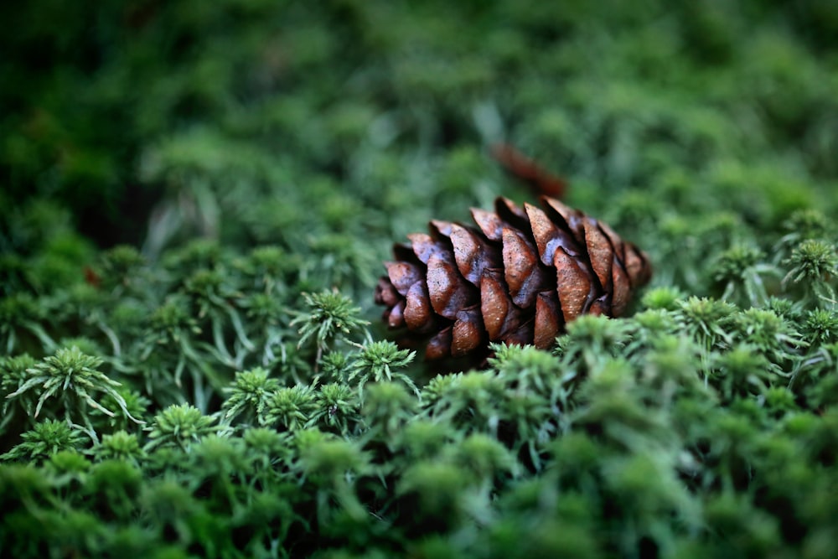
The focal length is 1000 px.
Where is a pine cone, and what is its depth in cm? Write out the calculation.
Location: (509, 276)
Edge pixels: (375, 299), (644, 256)
Size in pixels = √((644 − 375)² + (299 − 256)²) = 272 px
Actual size ≈ 4.7 cm
Depth = focal length × actual size ÷ size in pixels = 1000 × 4.7 ÷ 272 = 17.3 cm
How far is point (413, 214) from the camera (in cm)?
21.1
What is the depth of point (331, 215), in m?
0.204
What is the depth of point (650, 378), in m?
0.150
